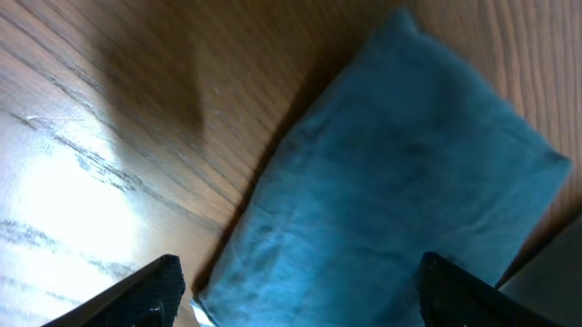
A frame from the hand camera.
To reach the blue cloth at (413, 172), the hand has to go right.
Along where the gripper points, the separation between its tips and the blue cloth is one hundred millimetres.
